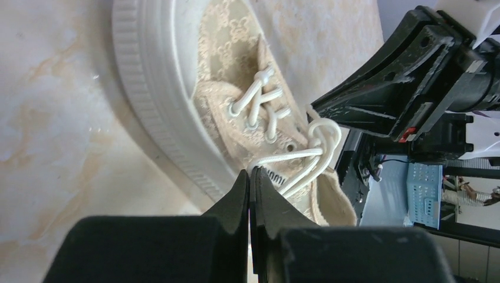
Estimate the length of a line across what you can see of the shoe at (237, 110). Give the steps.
Physical size: about 9.7 cm
Opposite edges: (172, 160), (282, 77)
Apparent size = sqrt((282 - 172)^2 + (160 - 77)^2) = 138 px
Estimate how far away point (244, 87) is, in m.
0.177
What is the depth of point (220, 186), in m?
0.172
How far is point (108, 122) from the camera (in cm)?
14.3
